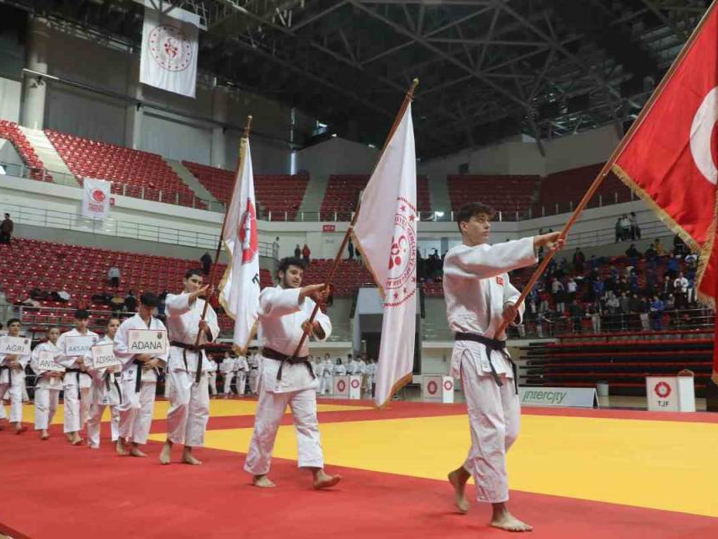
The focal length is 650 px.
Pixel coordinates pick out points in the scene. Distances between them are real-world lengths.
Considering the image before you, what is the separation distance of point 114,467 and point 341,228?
2458 cm

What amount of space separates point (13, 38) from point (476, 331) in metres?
29.1

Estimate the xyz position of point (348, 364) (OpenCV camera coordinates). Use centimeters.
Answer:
(-34, 315, 2184)

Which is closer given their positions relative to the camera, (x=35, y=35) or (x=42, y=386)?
(x=42, y=386)

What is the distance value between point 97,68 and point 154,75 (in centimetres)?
820

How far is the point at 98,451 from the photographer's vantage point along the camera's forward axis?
750cm

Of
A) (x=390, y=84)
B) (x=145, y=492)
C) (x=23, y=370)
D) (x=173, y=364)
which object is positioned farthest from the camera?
(x=390, y=84)

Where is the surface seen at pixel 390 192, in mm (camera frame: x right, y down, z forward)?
(270, -639, 5403)

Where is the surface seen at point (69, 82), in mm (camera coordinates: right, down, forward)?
(-12471, -8117, 29436)

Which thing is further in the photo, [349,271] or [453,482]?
[349,271]

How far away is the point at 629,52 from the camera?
2425cm

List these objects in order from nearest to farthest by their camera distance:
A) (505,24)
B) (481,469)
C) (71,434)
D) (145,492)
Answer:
(481,469), (145,492), (71,434), (505,24)

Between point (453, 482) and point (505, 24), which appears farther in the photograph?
point (505, 24)

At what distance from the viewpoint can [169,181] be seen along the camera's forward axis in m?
29.4

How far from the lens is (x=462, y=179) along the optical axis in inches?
1331

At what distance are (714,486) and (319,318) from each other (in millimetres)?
3192

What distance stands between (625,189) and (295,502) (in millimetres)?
26152

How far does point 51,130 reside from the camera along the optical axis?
29.1 metres

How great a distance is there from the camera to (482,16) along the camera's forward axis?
82.5 ft

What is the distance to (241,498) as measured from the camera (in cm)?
455

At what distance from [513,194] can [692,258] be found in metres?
13.3

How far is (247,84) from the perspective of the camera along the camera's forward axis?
3318 cm

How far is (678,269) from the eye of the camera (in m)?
19.2
